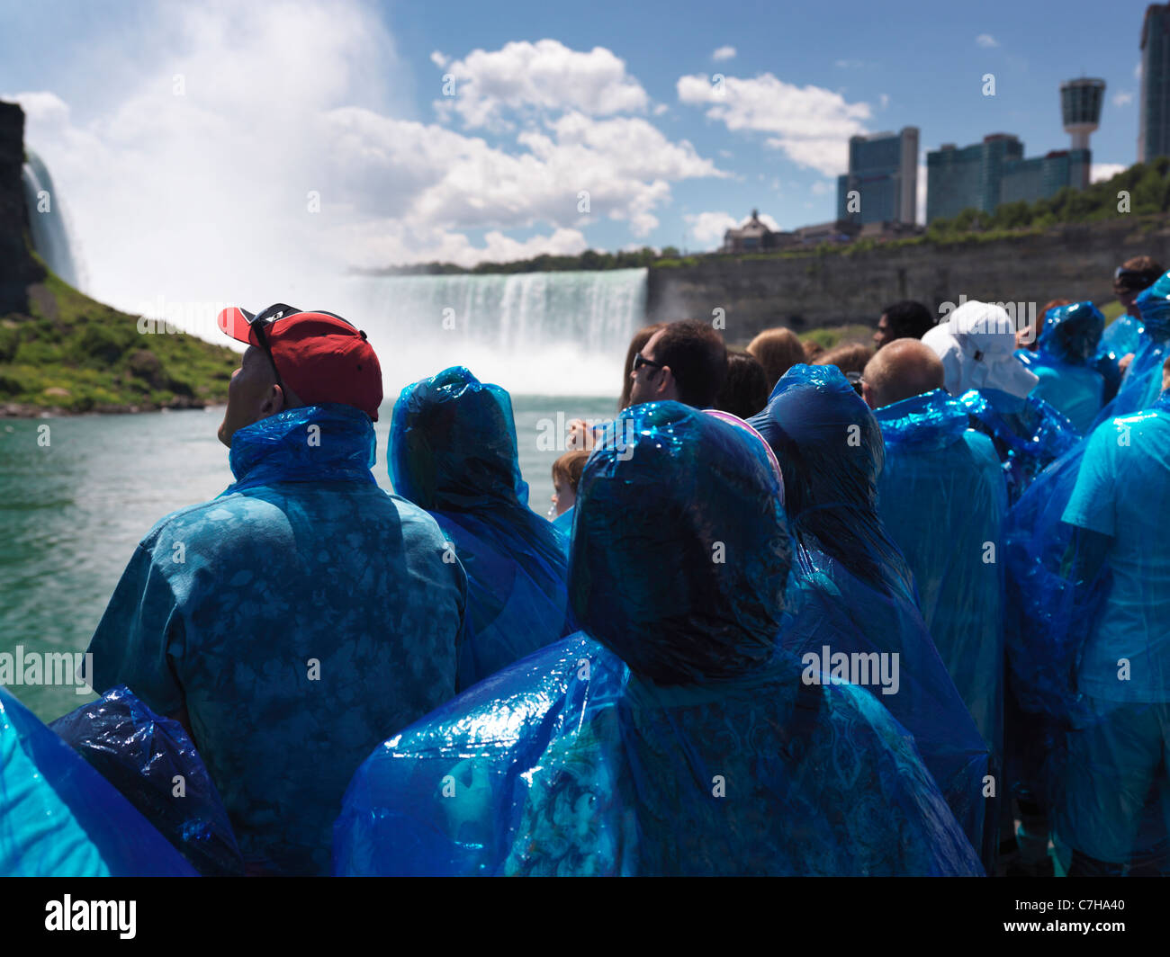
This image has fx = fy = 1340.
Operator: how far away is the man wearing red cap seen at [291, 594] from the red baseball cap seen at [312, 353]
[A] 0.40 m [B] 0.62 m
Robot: A
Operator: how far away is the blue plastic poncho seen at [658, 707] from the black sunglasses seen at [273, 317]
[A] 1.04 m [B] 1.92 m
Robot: A
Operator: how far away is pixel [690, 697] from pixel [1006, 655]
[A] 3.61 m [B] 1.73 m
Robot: B
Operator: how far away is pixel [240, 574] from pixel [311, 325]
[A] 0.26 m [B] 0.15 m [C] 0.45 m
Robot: C
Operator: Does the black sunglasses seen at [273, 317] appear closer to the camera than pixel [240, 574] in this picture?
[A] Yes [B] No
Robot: B
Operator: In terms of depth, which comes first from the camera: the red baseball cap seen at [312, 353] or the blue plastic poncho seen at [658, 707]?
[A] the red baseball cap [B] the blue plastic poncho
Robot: B
